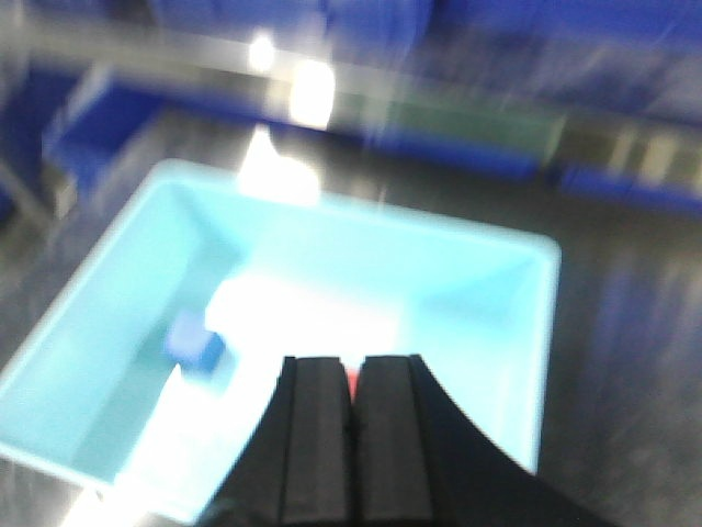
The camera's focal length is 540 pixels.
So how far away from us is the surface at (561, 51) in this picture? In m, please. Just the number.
0.559
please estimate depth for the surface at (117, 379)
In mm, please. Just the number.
441
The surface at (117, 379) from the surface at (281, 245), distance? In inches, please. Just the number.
6.7
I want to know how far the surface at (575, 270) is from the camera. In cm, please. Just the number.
50.3
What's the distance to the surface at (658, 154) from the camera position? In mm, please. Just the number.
470
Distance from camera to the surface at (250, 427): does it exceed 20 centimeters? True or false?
true
